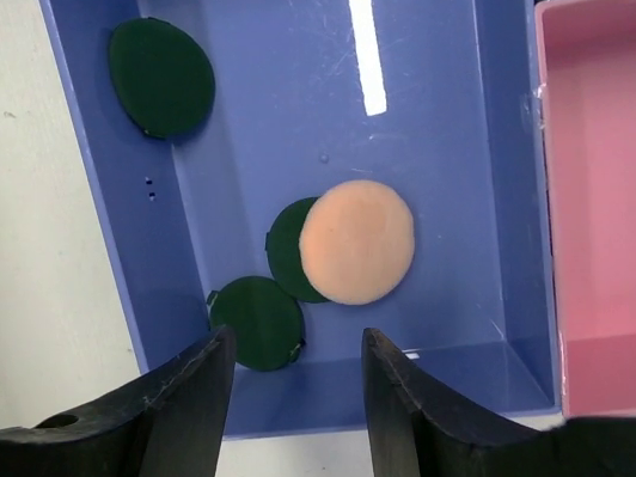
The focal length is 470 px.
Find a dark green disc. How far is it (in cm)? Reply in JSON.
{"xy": [282, 246], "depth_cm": 24.1}
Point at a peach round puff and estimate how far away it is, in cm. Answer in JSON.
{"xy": [359, 243], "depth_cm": 22.1}
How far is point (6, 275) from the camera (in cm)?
27.7
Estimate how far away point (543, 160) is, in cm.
15.9
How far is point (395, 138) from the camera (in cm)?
22.7
